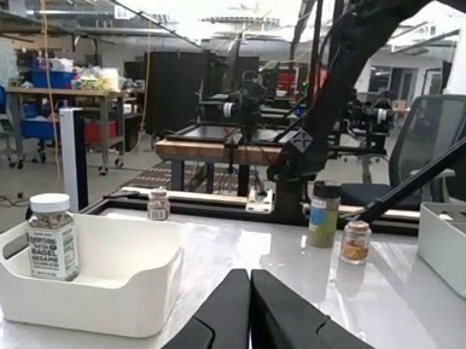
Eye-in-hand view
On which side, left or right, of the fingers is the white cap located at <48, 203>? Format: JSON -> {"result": "left"}
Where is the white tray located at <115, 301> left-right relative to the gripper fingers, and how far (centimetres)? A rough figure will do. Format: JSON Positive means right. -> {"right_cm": -11}
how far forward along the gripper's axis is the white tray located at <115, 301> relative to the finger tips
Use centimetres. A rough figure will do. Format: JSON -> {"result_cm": 22}
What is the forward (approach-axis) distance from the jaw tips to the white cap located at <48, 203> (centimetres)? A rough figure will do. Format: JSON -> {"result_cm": 27}
